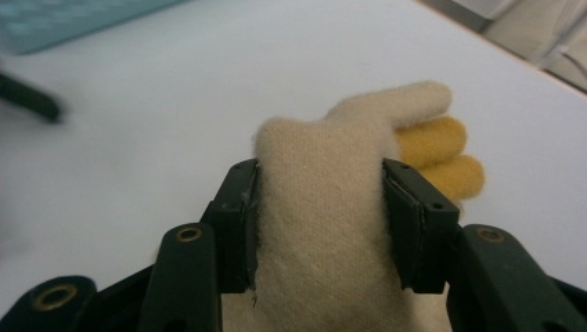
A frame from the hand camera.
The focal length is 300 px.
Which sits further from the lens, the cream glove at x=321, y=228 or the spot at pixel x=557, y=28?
Farther: the spot at pixel x=557, y=28
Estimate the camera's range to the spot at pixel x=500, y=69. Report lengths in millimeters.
294 mm or so.
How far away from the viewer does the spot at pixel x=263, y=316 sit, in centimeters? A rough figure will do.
9 cm or so.
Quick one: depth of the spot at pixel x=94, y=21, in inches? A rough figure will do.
That's 10 in.
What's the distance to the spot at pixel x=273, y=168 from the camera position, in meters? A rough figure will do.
The spot at pixel x=273, y=168 sits about 0.10 m away.
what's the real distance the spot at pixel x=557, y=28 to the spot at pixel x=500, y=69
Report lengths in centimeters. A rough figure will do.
About 154 cm.
